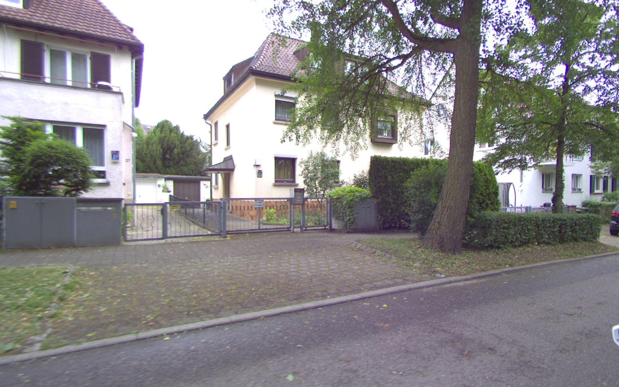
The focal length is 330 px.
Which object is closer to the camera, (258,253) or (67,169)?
(258,253)

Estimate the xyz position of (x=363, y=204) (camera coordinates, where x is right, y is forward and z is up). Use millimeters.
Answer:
(1985, 11952, -399)

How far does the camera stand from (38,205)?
7.38 metres

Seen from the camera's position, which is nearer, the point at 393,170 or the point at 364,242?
the point at 364,242

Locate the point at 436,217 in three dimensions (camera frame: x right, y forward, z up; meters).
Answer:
(2.80, 7.19, -0.51)

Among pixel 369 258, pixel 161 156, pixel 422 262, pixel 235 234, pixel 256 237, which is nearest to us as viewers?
pixel 422 262

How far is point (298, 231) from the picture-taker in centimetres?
1128

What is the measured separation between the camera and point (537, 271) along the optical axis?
6.68 metres

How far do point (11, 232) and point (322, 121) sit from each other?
7594mm

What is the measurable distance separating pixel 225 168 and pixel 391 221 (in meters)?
9.68

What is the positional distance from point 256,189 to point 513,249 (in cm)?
1038

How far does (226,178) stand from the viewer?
19.9m

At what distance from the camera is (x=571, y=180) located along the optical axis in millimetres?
25751

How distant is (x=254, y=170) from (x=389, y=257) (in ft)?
30.9

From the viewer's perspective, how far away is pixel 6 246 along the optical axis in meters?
7.09

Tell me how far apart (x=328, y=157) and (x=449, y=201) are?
8.44 metres

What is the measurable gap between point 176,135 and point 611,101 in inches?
1407

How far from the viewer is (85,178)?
8.16m

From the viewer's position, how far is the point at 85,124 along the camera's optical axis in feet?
36.8

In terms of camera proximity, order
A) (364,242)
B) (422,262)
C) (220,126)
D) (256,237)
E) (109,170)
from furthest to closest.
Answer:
(220,126), (109,170), (256,237), (364,242), (422,262)

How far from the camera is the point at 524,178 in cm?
2170

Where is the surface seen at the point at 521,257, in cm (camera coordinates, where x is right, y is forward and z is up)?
(498, 764, -144)

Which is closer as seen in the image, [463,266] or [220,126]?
[463,266]
